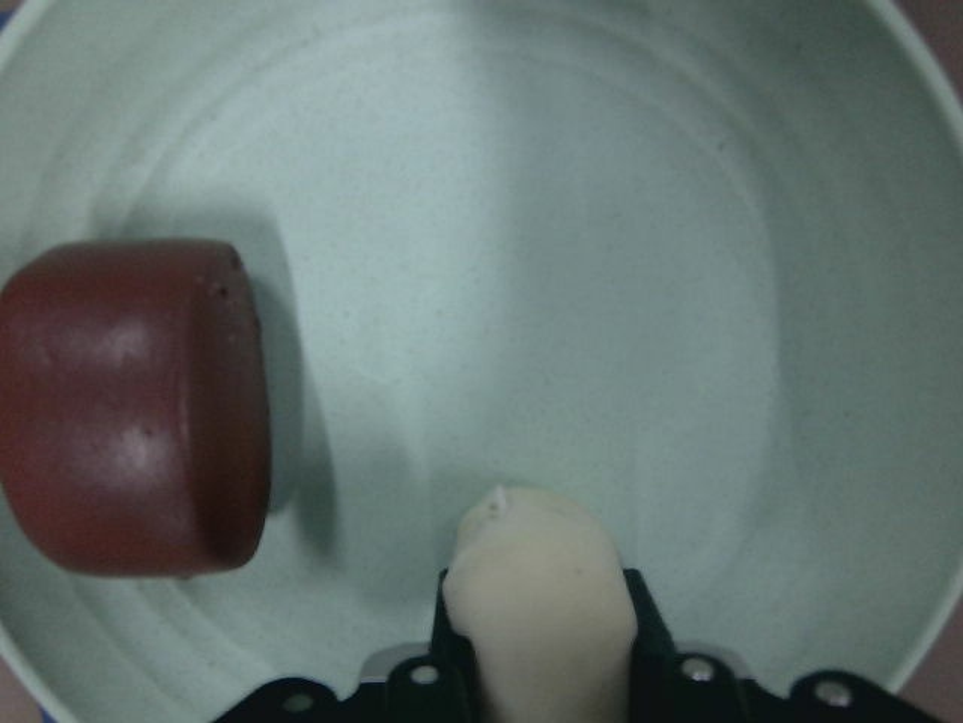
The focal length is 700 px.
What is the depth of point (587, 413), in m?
0.15
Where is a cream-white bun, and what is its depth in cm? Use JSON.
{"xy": [534, 595], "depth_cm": 11.9}
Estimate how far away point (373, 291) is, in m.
0.14
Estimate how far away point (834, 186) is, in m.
0.13
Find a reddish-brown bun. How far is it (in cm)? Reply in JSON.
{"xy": [137, 408], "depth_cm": 10.8}
